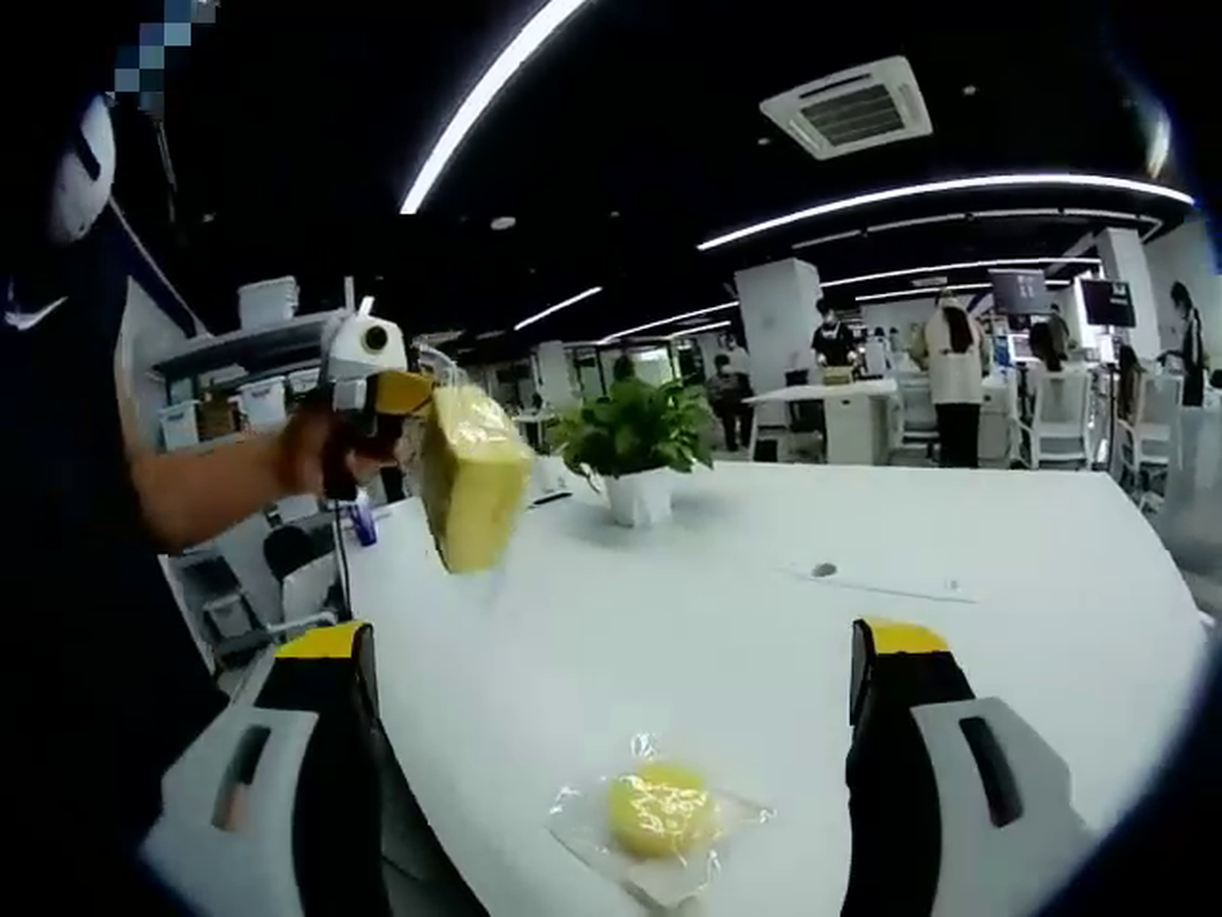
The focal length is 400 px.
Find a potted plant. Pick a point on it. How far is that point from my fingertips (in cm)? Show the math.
Where the fingertips would meet: at (647, 616), depth ≈ 12.8 cm
Potted plant: at (638, 434), depth ≈ 81.6 cm
Forward = object depth - fingertip depth = 81.6 - 12.8 = 68.8 cm
Right of the fingertips ≈ 3.9 cm
Down from the fingertips ≈ -9.1 cm
Total distance = sqrt(forward^2 + right^2 + down^2) = sqrt(68.8^2 + 3.9^2 + (-9.1)^2) = 69.5 cm
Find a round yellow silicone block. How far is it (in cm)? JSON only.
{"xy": [659, 793], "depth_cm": 21.2}
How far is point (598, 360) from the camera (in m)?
5.41
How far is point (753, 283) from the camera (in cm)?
518.6
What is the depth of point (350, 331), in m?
0.27
